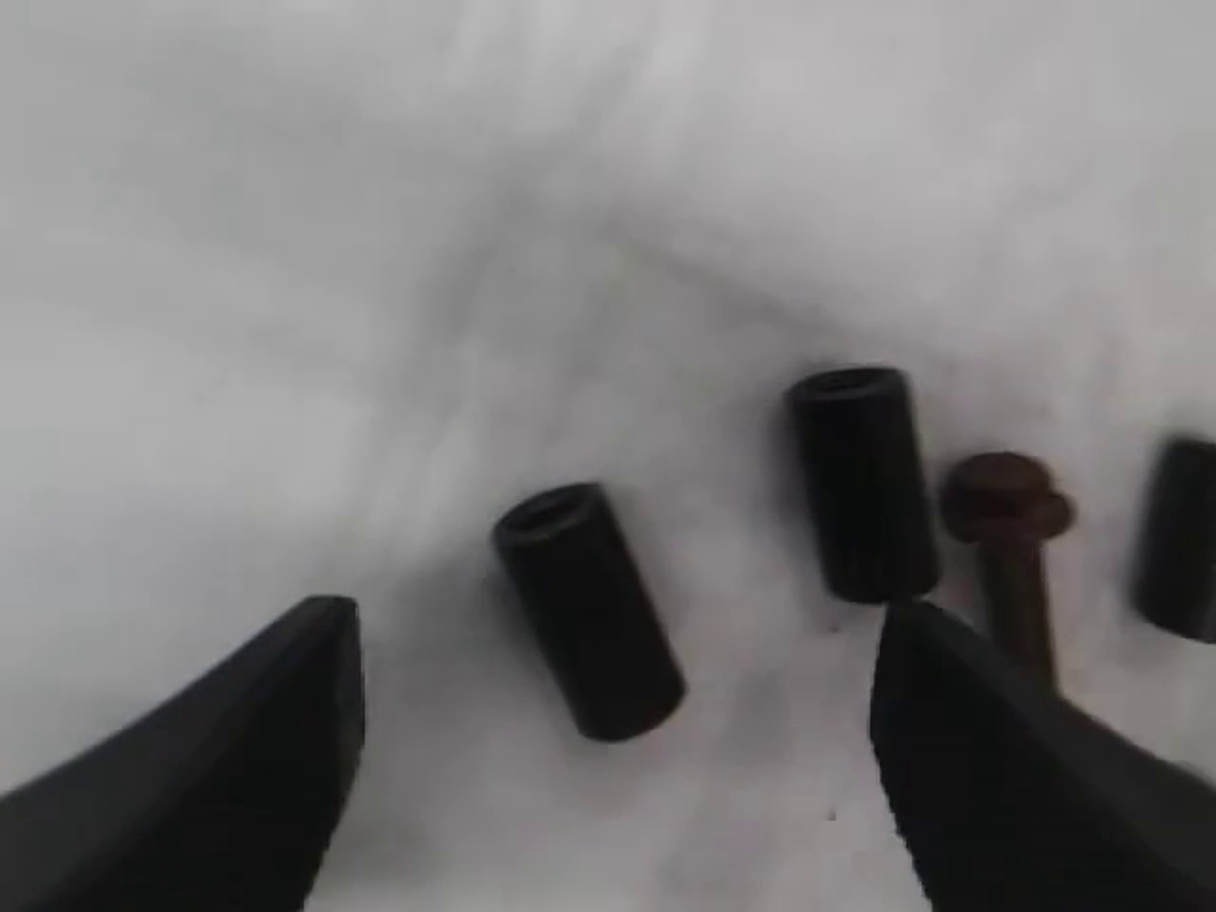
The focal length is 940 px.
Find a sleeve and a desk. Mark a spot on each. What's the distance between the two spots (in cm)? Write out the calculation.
Sleeve: at (586, 608), depth ≈ 12.9 cm
Desk: at (287, 228), depth ≈ 12.7 cm
Difference in the image plane ≈ 6.6 cm
Depth difference = 12.9 − 12.7 = 0.2 cm
Distance = √(difference in the image plane² + depth difference²) = √(6.6² + 0.2²) = 6.6 cm
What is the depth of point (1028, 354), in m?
0.161
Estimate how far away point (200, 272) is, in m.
0.125
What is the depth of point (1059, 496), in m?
0.151
